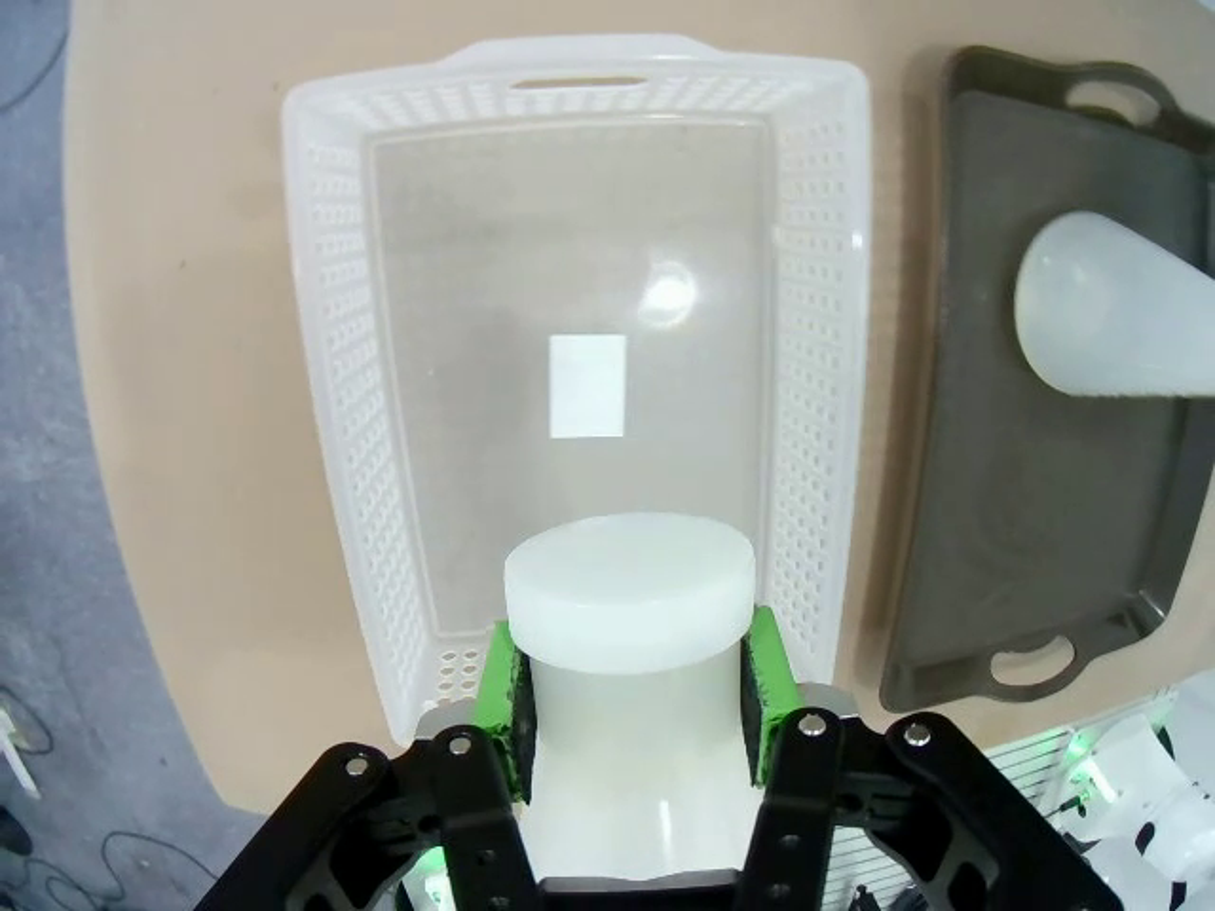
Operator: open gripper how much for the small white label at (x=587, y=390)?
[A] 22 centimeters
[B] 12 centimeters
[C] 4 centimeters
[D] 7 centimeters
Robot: C
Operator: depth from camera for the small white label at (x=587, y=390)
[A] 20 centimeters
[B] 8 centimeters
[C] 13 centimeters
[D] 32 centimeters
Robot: D
